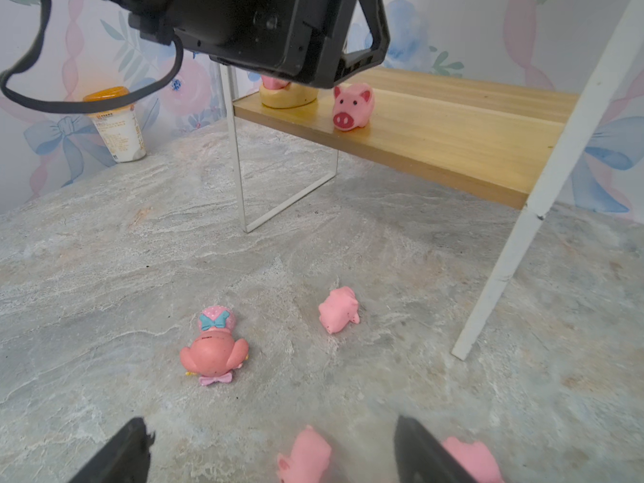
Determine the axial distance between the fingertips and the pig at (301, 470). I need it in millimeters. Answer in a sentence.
The remaining forward travel before the fingers are even with the pig at (301, 470) is 67 millimeters.
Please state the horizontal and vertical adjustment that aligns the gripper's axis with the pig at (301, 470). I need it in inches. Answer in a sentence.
Move the gripper 0.6 inches to the right and 4.9 inches down.
